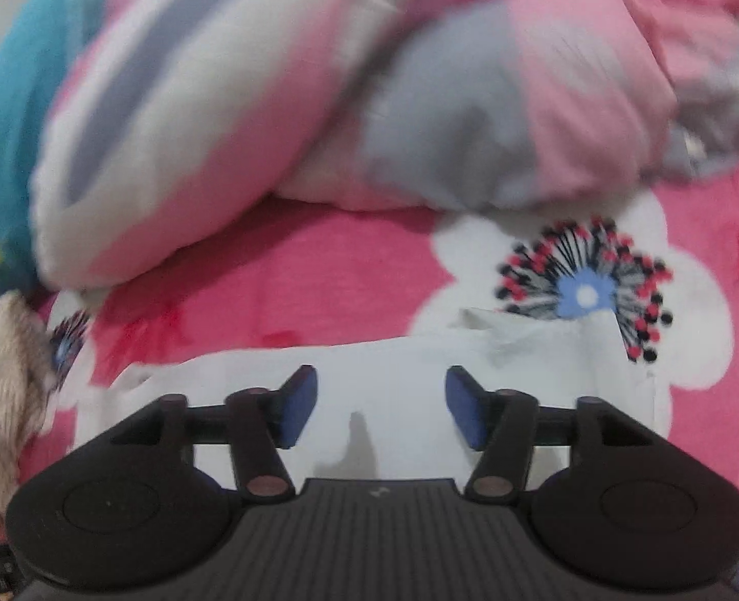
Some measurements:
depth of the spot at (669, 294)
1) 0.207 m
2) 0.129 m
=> 1) 0.207 m
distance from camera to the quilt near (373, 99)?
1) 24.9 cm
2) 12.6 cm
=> 1) 24.9 cm
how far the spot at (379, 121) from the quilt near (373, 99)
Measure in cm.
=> 1.8 cm
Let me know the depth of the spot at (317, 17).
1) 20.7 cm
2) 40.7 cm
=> 1) 20.7 cm
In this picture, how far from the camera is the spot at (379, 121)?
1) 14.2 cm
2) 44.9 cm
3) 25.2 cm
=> 3) 25.2 cm
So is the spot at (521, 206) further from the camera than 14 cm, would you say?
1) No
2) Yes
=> 2) Yes
